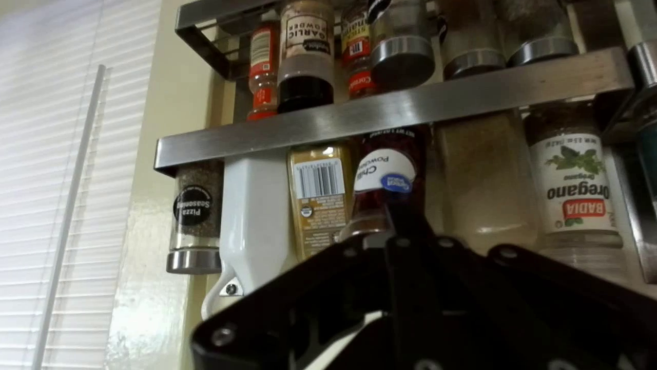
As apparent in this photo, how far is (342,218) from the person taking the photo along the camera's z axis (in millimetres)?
246

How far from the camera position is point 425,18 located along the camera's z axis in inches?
10.29

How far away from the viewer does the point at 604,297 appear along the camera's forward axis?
3.87 inches

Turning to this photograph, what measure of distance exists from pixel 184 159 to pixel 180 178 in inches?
0.83

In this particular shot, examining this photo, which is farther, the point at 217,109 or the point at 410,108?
the point at 217,109

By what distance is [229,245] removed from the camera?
0.260 m

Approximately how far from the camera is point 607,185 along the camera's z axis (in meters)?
0.213

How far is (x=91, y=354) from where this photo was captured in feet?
1.522

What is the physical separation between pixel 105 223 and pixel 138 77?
0.228 meters

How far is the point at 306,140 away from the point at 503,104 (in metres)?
0.117

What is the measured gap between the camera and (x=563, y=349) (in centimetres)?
7.3

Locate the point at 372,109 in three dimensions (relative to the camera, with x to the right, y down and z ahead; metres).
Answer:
(0.026, -0.048, 0.233)

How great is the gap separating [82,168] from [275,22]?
419 millimetres

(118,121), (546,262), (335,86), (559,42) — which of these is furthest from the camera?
(118,121)

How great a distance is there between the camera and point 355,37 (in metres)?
0.301

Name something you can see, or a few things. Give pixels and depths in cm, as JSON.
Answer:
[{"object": "oregano jar", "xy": [575, 179], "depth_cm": 21.3}, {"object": "pizza seasoning jar", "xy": [197, 211], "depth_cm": 27.7}, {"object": "white bottle", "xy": [256, 205], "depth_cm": 26.1}, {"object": "dark red chili powder jar", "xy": [382, 164], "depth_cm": 21.2}]

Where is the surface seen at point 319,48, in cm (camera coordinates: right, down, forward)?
(-0.8, -10.4, 28.3)

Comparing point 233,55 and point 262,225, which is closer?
point 262,225
